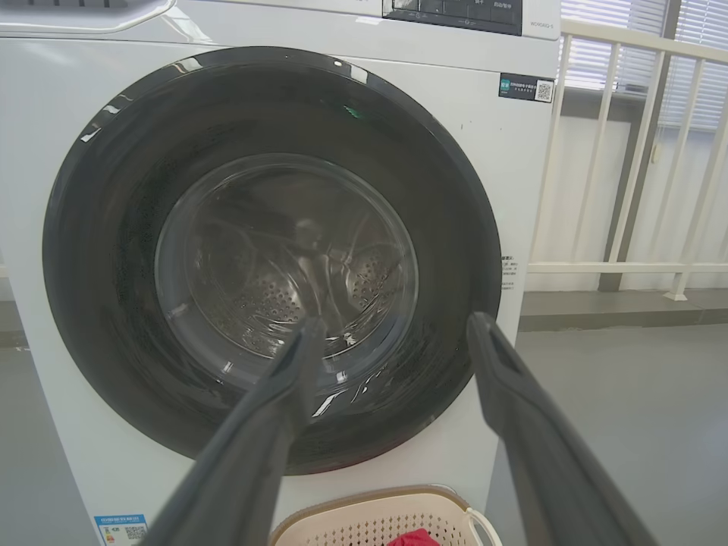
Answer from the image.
[request] From the camera's point of view, is the point at (440, 80) or the point at (248, 240) farther away?
[reply] point at (248, 240)
[request] From the camera's point of view, is the point at (73, 281) or the point at (559, 304) farther away?
[reply] point at (559, 304)
[request] From the camera's point of view, is the point at (334, 285) or the point at (695, 185) farther away?
[reply] point at (695, 185)
[request] i need the depth for the point at (231, 293)
Report lengths in inches. Digits only.
[reply] 18.8
[request] need distance the point at (334, 285) to the point at (695, 185)
Report lengths in inches. Digits only.
[reply] 65.9
[request] Estimate the real-world distance between the point at (559, 304) and the point at (440, 80). Report lengths in inches. Digits only.
[reply] 49.7
